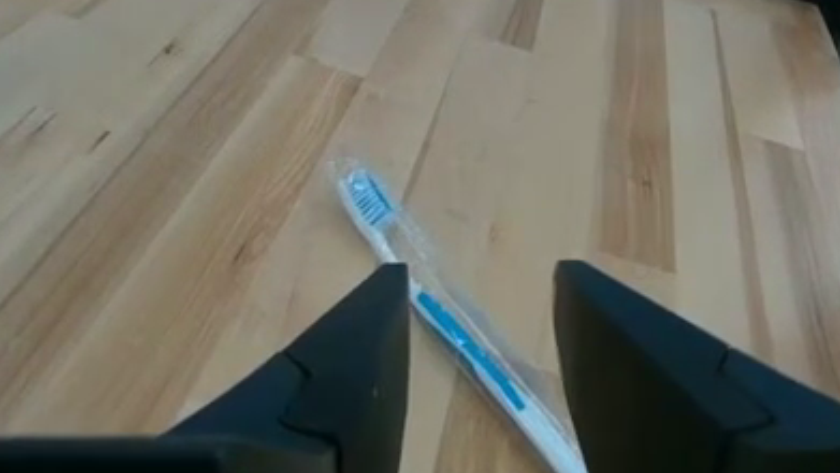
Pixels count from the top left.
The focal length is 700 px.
Question: The toothbrush @ x=370, y=209: how far in front of the fingers, along the direction the hand points? [centimetres] Answer in JSON.
Answer: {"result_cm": 19}

Question: How should I move, left or right, to get my gripper in line with the toothbrush @ x=370, y=209? Answer in JSON.
Answer: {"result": "left"}

